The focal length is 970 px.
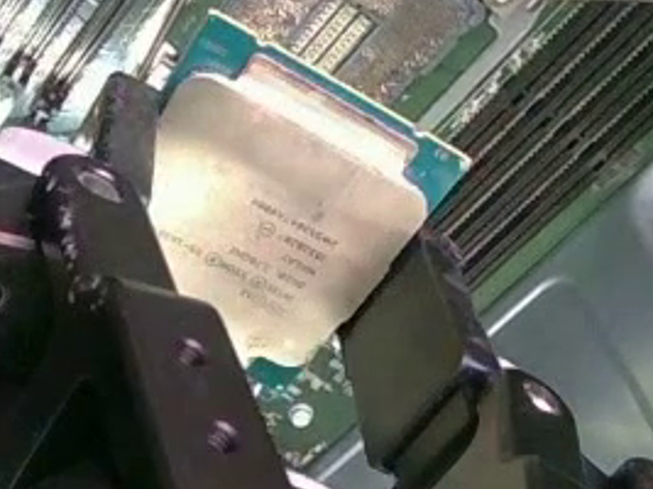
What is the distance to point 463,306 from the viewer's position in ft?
0.46

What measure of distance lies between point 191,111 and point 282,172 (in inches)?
0.64

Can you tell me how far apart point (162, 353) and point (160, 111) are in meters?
0.06

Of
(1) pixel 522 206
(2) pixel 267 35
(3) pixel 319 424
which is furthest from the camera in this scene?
(3) pixel 319 424

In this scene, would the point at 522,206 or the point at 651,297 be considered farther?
the point at 522,206

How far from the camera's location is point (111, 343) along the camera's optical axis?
82 mm

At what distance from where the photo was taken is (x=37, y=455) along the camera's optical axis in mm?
89

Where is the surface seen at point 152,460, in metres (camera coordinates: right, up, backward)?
(-0.013, -0.016, -0.071)

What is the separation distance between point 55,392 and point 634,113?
0.686 feet

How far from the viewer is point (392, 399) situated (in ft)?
0.46

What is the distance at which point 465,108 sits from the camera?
0.854 feet

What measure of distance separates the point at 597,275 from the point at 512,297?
28mm

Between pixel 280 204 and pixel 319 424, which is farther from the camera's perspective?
pixel 319 424

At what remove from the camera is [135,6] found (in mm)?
236

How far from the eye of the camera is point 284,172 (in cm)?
14.2

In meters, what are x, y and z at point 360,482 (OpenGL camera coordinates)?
(0.010, -0.073, -0.300)

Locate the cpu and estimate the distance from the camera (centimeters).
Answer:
(280, 243), 14.9 centimeters

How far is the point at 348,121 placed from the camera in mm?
141
